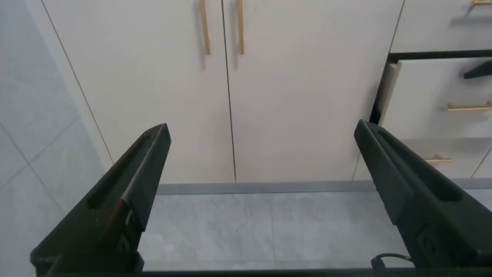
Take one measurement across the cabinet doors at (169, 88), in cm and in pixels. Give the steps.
Actual span ≈ 39.3 cm
Edges: (83, 95), (226, 84)
Span in the image = √((226 - 83)² + (95 - 84)²) = 143 px
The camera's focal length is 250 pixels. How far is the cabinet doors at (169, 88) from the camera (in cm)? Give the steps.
Distance = focal length × actual span / span in the image = 250 × 39.3 / 143 = 68.7 cm
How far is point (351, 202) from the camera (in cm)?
95.5
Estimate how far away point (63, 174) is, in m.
0.646
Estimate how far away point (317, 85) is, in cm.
69.0
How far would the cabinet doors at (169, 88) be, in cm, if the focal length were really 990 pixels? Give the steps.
Distance = focal length × actual span / span in the image = 990 × 39.3 / 143 = 272.1 cm
